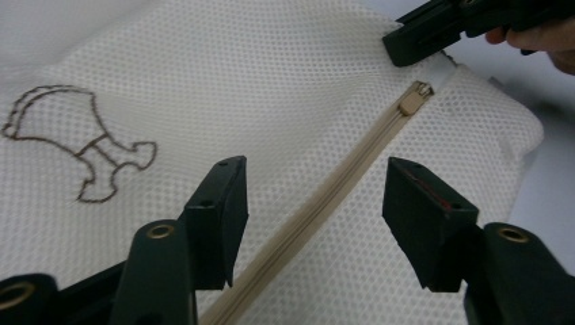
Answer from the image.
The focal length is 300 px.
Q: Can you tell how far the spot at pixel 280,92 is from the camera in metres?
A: 0.205 m
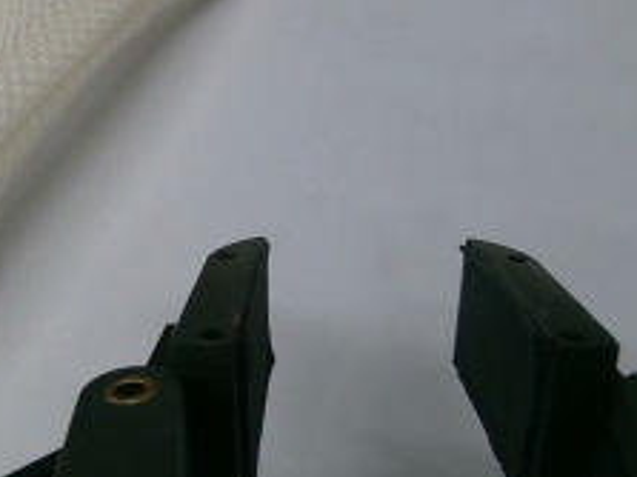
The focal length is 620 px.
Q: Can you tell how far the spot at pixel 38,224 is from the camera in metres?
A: 0.182 m
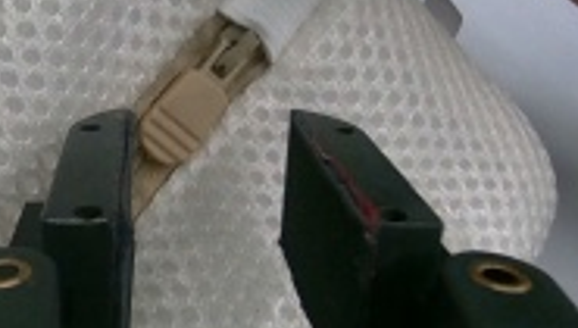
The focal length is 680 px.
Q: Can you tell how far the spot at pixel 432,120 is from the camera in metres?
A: 0.147 m
